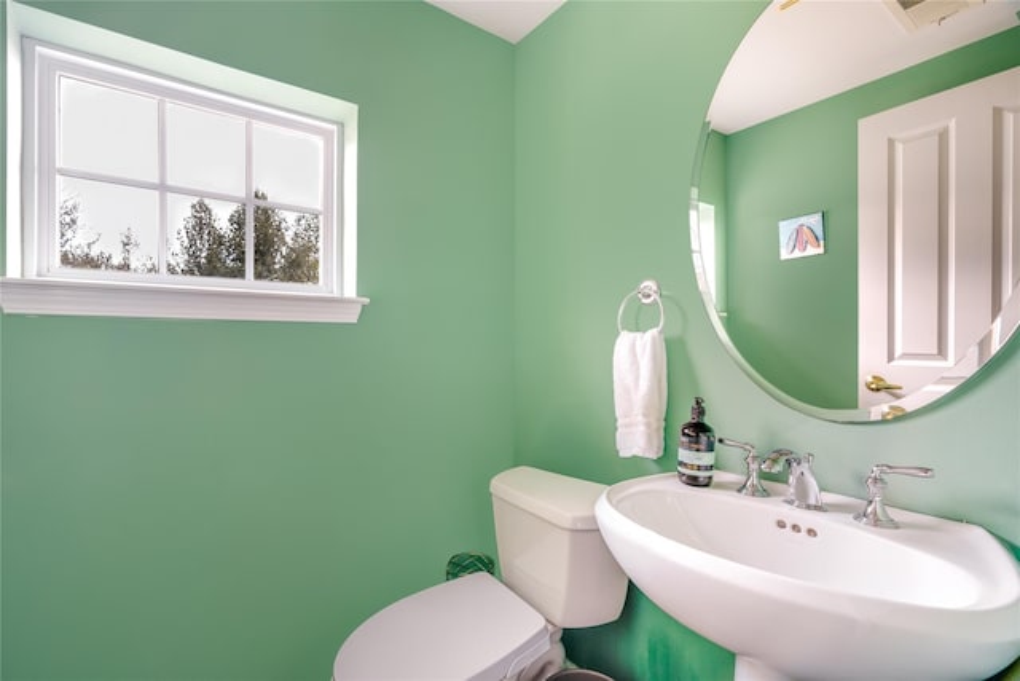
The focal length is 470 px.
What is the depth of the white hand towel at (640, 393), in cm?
122.5
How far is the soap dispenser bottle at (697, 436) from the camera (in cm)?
107.1
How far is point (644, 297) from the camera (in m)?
1.300
